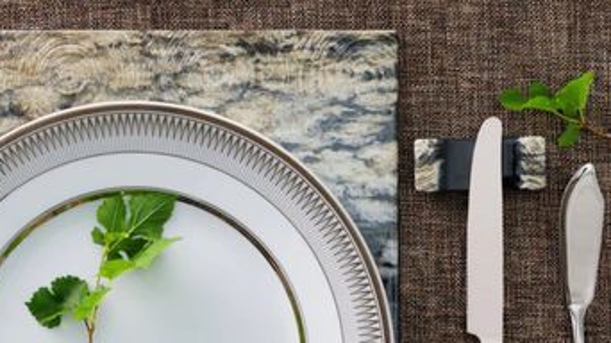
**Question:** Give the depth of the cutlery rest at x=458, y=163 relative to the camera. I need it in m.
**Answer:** It's roughly 0.937 meters from the lens.

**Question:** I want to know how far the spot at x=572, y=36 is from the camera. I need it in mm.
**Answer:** Somewhere near 951 millimeters.

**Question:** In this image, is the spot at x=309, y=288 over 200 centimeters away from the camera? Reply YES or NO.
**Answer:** NO

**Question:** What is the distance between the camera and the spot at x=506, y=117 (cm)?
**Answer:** The spot at x=506, y=117 sits about 94.9 centimeters away.

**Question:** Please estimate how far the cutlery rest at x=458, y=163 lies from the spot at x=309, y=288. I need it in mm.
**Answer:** That's roughly 114 millimeters.

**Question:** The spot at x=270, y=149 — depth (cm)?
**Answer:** It's 90.4 centimeters away.

